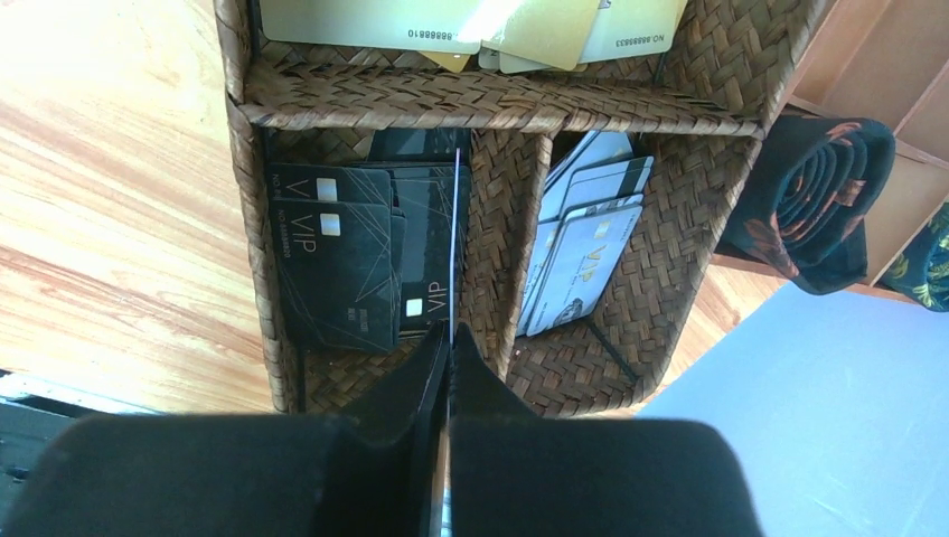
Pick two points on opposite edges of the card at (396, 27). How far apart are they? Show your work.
Actual size ≈ 8.3 cm
Opposite edges: (263, 27), (476, 27)
Apparent size = 476 - 263 = 213 px
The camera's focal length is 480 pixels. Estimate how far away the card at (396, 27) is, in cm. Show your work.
Distance from the camera = focal length · actual size / apparent size = 480 · 8.3 / 213 = 18.7 cm
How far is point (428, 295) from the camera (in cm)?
26.5
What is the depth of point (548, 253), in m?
0.250
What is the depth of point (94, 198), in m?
0.203
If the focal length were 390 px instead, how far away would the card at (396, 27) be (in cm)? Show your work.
Distance from the camera = focal length · actual size / apparent size = 390 · 8.3 / 213 = 15.2 cm
